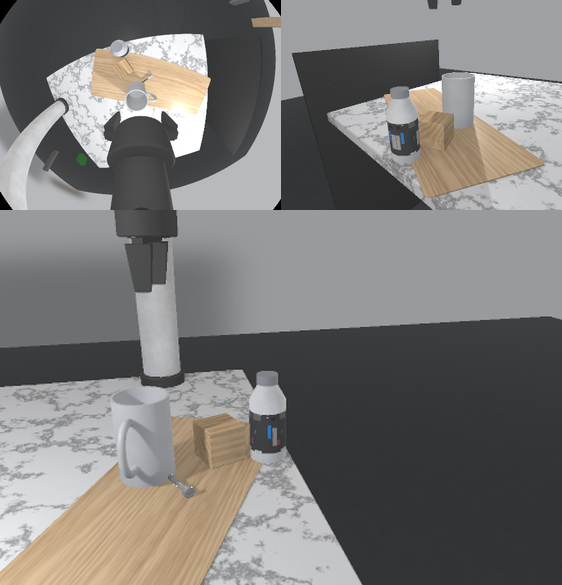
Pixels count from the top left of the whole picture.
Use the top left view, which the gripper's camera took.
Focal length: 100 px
The bottle near column 118, row 47 vs the spot at column 91, row 62: is the first one nearer the camera? Reply YES or NO.
YES

As seen in the photo, which lies farther from the camera: the block near column 123, row 68 or the mug near column 137, row 96?
mug

Compare the spot at column 131, row 10 with the bolt near column 148, row 78: which one is closer to the camera?
bolt near column 148, row 78

Determine the additional camera distance of the spot at column 197, row 143 over the spot at column 181, row 55. I need it in inches. Leave out the unit.
8.5

